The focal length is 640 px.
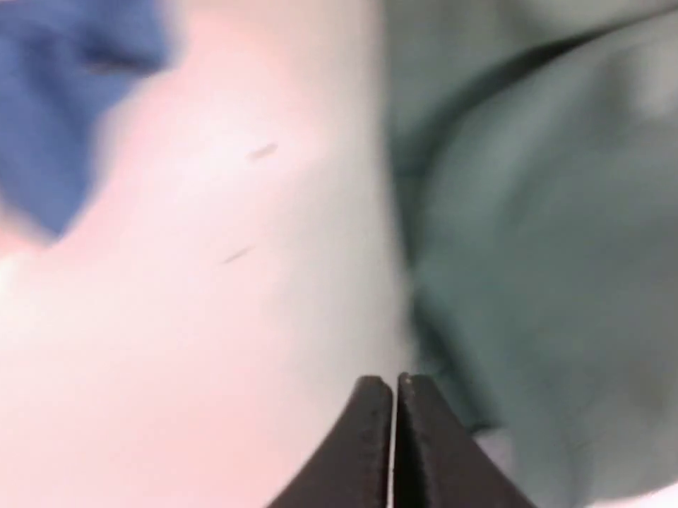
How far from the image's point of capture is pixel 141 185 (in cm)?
26.7

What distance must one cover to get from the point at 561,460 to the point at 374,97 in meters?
0.169

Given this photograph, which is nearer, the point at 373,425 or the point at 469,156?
the point at 373,425

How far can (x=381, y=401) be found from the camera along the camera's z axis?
0.330 feet

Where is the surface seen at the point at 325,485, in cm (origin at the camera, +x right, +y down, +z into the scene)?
(-0.2, 2.8, 7.8)

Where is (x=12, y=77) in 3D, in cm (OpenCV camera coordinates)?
(-11.7, -6.3, 24.0)

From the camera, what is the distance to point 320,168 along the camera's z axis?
0.876ft

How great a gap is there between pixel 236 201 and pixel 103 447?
0.365ft

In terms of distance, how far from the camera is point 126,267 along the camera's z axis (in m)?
0.265

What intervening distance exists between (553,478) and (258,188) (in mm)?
169

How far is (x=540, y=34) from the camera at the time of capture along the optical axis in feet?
0.887

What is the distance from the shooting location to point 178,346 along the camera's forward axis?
0.262 metres

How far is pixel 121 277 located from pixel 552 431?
186mm

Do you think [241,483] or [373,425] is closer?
[373,425]

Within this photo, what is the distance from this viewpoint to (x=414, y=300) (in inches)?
10.29

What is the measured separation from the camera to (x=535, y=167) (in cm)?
26.5

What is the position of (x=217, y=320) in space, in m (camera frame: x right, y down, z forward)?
(-0.049, 0.027, 0.263)

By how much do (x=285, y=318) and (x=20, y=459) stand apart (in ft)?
0.383

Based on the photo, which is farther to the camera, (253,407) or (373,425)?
(253,407)

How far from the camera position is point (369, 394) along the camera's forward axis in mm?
103

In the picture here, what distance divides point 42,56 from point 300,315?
137mm
